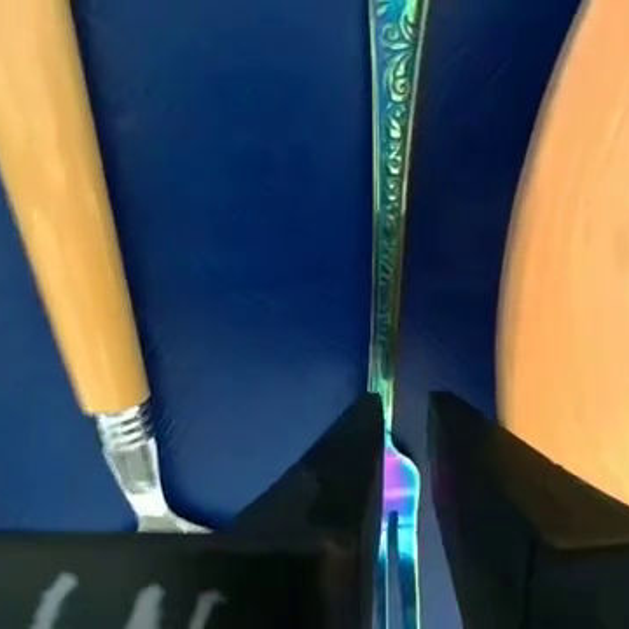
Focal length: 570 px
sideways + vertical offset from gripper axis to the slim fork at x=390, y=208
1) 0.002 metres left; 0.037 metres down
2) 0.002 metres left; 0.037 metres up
2
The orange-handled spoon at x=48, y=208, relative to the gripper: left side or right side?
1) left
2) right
1
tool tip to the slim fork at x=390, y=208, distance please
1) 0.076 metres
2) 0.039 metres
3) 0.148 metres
2
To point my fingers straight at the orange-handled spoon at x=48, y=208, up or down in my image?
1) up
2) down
1
